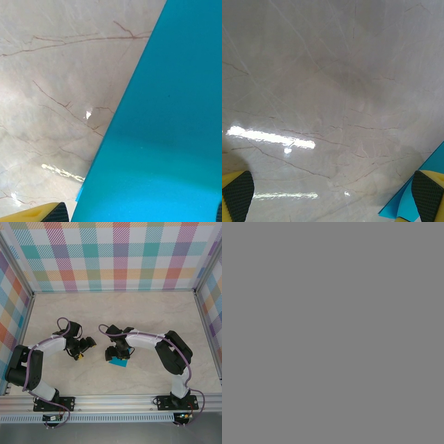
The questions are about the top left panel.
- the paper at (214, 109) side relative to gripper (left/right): right
